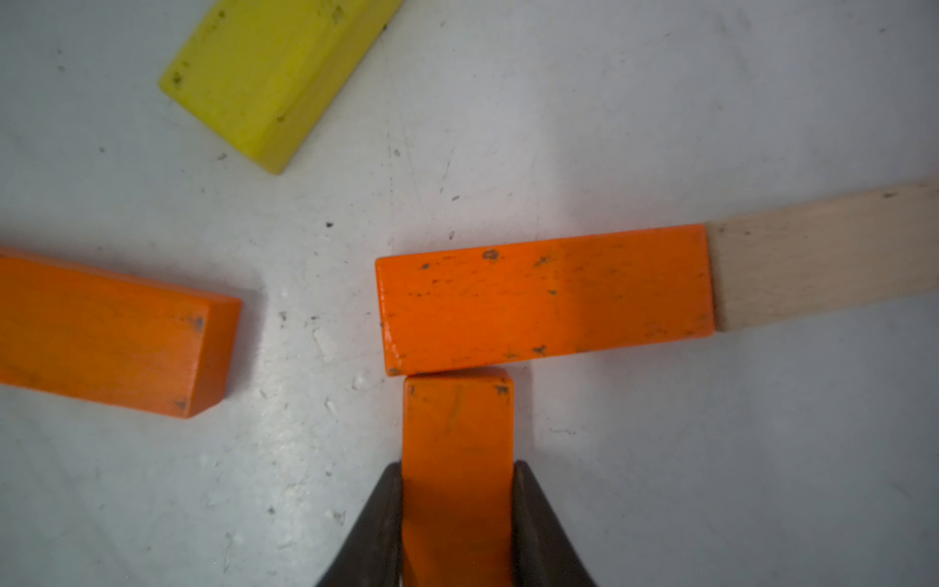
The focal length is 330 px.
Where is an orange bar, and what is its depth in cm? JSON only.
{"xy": [105, 337], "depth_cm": 7.8}
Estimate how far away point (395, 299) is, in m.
0.084
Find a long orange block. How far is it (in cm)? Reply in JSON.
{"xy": [458, 406], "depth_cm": 8.4}
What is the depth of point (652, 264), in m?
0.087
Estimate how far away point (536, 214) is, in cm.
9.7
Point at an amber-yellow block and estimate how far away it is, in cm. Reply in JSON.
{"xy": [265, 62], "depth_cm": 8.0}
